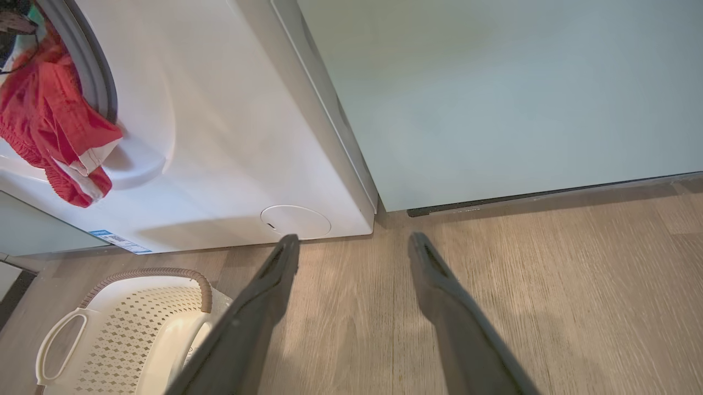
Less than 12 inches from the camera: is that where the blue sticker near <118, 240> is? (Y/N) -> N
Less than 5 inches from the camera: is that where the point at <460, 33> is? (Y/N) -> N
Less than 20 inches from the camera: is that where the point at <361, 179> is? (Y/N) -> Y
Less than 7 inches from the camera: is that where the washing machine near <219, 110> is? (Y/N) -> N
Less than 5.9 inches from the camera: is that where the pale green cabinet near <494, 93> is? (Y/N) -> N
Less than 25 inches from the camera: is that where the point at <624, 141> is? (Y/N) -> Y
